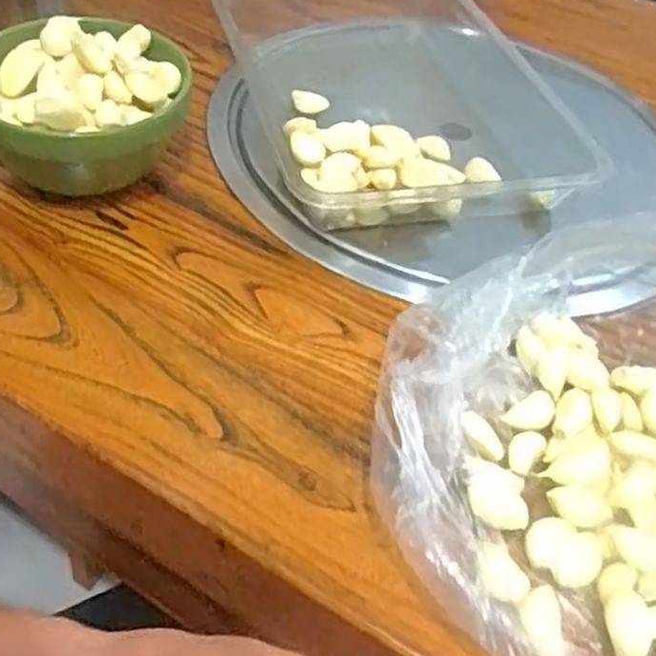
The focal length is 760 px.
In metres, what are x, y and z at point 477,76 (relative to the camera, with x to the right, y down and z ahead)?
(0.131, -0.222, 0.672)

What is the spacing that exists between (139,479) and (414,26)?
1.835 feet

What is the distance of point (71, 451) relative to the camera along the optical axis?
40.1cm

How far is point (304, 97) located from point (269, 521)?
1.193 ft

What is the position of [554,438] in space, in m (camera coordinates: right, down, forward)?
(0.118, 0.057, 0.428)

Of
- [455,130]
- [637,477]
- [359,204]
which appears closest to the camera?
[637,477]

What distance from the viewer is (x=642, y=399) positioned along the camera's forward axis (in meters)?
0.432

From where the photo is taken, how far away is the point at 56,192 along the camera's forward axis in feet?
1.643

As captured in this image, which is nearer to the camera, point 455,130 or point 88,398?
point 88,398

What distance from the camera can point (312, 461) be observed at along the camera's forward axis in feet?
1.340

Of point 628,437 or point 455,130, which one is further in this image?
point 455,130

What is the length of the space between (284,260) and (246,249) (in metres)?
0.027

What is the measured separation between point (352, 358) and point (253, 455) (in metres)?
0.091

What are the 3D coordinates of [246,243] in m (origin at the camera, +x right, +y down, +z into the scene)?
(-0.056, -0.058, 0.512)

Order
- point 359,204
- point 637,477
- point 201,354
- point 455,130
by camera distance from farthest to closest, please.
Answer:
point 455,130
point 359,204
point 201,354
point 637,477

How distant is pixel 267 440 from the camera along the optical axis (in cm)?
41.1

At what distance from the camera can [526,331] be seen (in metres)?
0.460

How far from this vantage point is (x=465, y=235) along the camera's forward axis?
1.892ft

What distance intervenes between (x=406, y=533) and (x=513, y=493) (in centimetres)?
8.6

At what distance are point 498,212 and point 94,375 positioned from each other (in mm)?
315

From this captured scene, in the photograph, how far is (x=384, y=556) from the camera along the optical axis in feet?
1.247

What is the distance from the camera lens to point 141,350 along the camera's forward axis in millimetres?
434

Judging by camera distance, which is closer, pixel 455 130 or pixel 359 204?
pixel 359 204
